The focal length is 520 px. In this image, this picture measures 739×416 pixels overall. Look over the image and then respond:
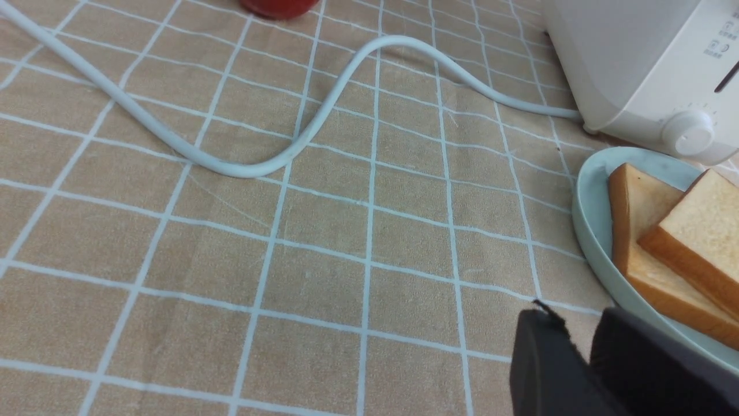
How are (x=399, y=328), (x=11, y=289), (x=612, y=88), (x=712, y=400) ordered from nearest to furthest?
(x=712, y=400)
(x=11, y=289)
(x=399, y=328)
(x=612, y=88)

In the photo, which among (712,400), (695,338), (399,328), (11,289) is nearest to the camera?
(712,400)

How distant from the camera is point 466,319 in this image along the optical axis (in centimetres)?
25.7

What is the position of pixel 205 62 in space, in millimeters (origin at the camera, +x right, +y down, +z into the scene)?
(-100, -91, 313)

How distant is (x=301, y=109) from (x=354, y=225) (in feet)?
0.298

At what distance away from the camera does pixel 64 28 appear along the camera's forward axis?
286 millimetres

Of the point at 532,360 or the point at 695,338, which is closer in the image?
the point at 532,360

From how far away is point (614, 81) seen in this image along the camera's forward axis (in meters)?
0.384

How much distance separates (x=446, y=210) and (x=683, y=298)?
0.442 ft

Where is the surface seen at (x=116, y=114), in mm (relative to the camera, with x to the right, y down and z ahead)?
(-127, -50, 259)

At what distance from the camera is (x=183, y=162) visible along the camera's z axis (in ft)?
0.840

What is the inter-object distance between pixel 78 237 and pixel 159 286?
3.8cm

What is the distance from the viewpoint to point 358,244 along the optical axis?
0.263 meters

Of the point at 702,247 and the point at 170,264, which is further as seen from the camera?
the point at 702,247

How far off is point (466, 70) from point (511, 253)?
197 millimetres

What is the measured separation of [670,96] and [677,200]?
0.248 ft

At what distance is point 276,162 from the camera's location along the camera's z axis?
27.5 cm

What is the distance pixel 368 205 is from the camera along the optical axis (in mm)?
284

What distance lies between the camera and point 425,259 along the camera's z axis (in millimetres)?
274

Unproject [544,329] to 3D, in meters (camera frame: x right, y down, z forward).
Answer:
(0.034, 0.023, 0.103)

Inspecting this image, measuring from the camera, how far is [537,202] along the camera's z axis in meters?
0.345

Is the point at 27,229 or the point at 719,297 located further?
the point at 719,297

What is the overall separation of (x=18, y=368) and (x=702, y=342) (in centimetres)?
32.2
